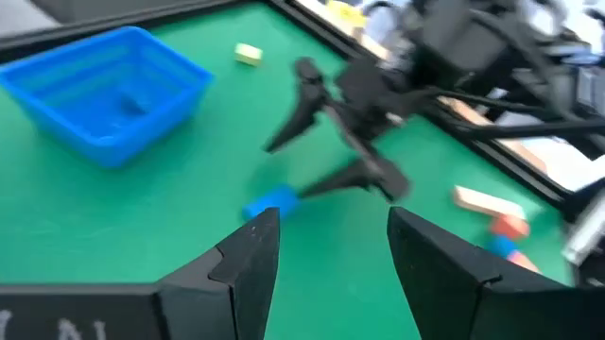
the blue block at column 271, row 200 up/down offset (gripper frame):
Down by 3.4 in.
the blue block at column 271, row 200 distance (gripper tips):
8.9 in.
